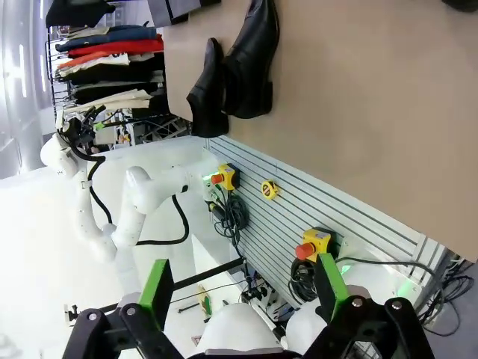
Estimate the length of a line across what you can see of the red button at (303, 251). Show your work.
Actual span ≈ 5.0 cm
Edge pixels: (295, 254), (314, 249)
Apparent span = √((314 − 295)² + (254 − 249)²) = 20 px
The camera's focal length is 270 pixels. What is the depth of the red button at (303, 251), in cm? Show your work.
Depth = focal length × actual span / apparent span = 270 × 5.0 / 20 = 67.5 cm
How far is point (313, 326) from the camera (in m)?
0.440
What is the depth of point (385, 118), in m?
0.343
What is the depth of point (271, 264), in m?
1.000
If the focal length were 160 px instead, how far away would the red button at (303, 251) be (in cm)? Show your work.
Depth = focal length × actual span / apparent span = 160 × 5.0 / 20 = 40.0 cm
